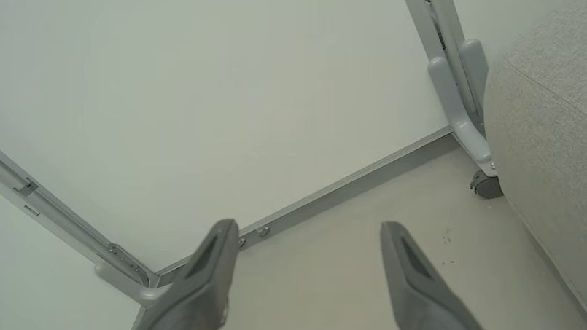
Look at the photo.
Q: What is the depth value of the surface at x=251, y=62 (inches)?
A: 29.8 inches
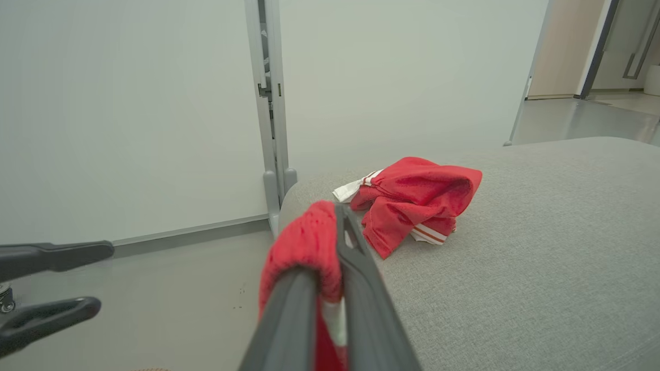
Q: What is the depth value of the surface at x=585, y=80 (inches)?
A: 117.5 inches
